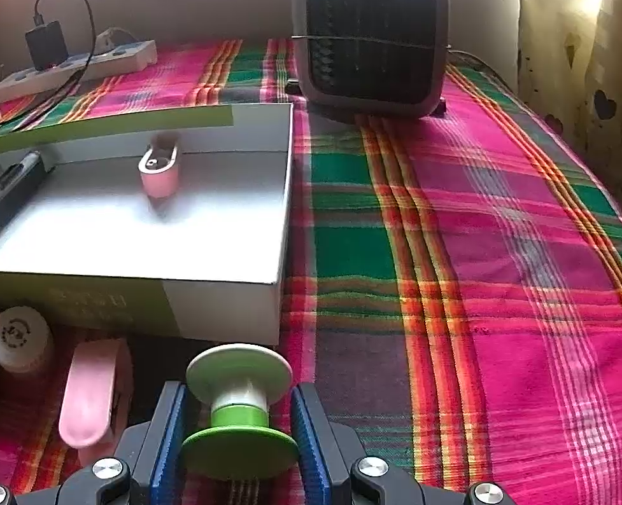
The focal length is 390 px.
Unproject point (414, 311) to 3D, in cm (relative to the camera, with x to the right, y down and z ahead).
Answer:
(4.5, 2.4, 16.3)

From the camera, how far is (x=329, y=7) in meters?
0.245

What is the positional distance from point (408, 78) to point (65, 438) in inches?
11.74

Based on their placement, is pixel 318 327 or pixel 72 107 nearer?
pixel 318 327

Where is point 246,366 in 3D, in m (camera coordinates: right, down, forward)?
(-0.018, 0.033, 0.110)

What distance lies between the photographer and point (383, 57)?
26.2cm

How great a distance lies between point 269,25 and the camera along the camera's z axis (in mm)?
533

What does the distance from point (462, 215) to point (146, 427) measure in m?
0.193

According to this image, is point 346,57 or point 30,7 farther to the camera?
point 30,7

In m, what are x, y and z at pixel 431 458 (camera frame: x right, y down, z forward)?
(0.044, 0.068, 0.117)

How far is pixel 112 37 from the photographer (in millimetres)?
437

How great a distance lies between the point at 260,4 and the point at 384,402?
0.583m

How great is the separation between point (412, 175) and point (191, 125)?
14.2cm

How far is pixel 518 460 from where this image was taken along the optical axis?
11.5 cm

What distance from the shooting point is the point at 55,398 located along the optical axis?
12.1cm

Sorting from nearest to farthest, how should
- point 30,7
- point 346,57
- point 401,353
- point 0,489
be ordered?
point 0,489 → point 401,353 → point 346,57 → point 30,7

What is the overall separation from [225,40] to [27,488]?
589 millimetres

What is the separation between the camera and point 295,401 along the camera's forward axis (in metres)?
0.108

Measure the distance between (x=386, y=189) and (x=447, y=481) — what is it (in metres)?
0.161

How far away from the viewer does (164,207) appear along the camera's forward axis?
20.5 centimetres

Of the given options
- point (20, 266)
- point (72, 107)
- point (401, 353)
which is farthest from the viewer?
point (72, 107)

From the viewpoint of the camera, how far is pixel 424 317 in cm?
16.1

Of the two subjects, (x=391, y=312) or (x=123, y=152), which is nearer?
(x=391, y=312)
